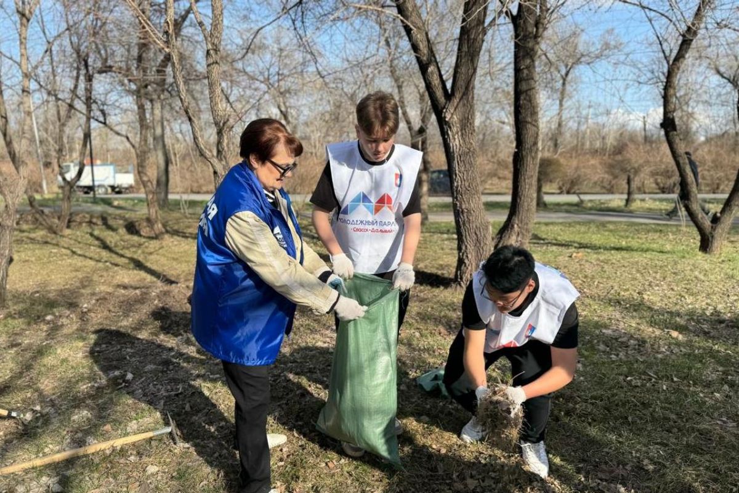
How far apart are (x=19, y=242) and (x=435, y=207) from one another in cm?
1095

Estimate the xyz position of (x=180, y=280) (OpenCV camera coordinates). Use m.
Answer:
(-2.38, 0.43, 6.11)

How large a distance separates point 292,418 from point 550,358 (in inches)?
58.1

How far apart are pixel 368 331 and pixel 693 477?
1.66 metres

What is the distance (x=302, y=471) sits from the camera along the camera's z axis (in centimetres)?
233

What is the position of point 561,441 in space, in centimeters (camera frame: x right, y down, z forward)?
(100, 102, 253)

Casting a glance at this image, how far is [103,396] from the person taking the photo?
307cm

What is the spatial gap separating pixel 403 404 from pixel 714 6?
19.1 feet

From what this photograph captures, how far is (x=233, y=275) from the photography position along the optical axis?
178 centimetres

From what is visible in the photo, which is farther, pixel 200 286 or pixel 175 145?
pixel 175 145

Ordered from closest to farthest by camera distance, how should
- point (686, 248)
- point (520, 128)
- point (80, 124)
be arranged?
point (520, 128) → point (686, 248) → point (80, 124)

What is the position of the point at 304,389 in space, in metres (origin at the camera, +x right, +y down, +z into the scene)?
(-0.42, 0.92, 3.13)

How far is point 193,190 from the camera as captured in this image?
24.5 metres

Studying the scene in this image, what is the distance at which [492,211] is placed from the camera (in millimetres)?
14141

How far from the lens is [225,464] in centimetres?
239

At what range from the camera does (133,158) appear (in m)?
35.2

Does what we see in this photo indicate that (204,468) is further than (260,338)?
Yes

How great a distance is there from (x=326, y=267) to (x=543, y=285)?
0.96 m

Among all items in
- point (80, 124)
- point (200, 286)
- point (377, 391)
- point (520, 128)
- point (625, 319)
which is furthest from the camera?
point (80, 124)

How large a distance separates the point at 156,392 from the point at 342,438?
4.79ft

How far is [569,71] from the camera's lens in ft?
55.9

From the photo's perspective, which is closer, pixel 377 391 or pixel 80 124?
pixel 377 391

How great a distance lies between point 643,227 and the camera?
398 inches
